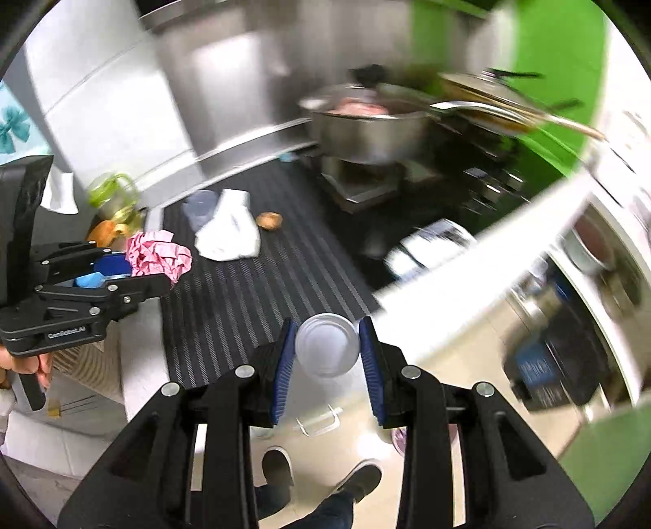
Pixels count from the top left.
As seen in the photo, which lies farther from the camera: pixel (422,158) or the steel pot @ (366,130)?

Pixel (422,158) is further.

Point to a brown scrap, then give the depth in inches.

(269,221), 16.1 inches

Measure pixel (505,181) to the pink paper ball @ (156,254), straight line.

About 24.1 inches.

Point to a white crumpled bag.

(229,232)

